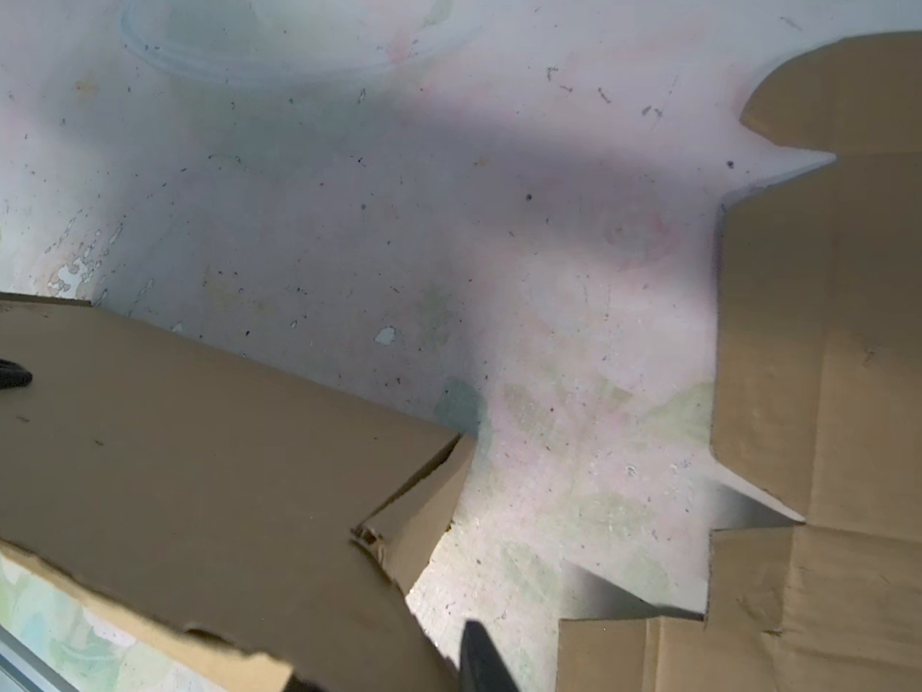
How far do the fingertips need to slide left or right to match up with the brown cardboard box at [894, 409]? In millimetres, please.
right by 227 millimetres
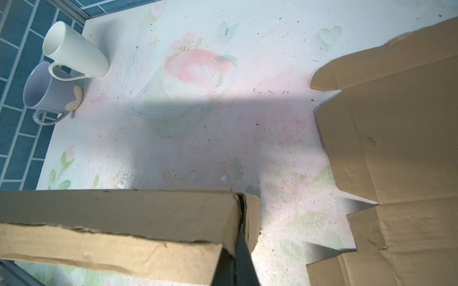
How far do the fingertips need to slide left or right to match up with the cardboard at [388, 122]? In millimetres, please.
right by 218 millimetres
